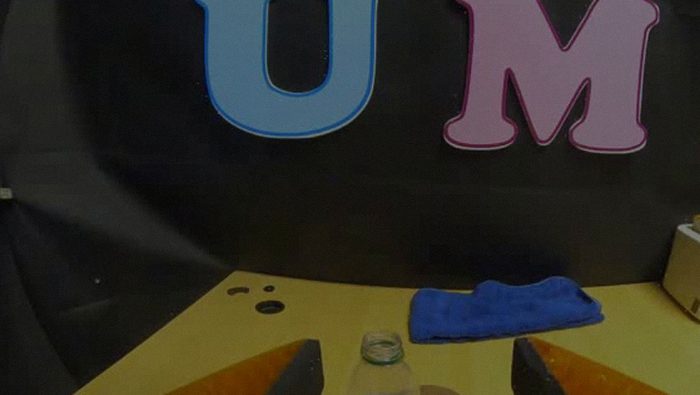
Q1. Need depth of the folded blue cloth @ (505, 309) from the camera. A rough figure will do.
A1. about 63cm

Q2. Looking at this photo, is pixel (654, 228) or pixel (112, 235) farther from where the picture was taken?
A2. pixel (112, 235)

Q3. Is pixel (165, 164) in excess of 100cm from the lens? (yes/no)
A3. no

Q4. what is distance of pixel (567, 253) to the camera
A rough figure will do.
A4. about 65cm

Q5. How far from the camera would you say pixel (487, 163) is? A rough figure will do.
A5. about 61cm

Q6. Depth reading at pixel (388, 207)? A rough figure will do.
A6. about 67cm

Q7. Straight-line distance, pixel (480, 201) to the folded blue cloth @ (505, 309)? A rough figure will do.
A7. about 22cm

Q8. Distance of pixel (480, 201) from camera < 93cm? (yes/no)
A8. yes

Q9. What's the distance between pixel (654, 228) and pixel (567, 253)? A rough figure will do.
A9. about 19cm

